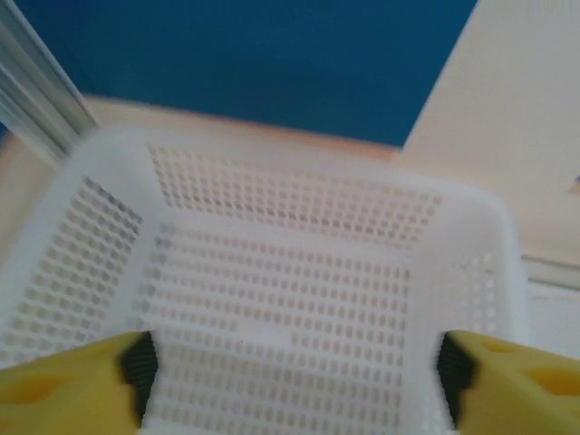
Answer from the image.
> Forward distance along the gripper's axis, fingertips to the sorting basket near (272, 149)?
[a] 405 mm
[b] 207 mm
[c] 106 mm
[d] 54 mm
[b] 207 mm
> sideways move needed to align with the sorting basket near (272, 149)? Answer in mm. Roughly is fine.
17 mm to the left
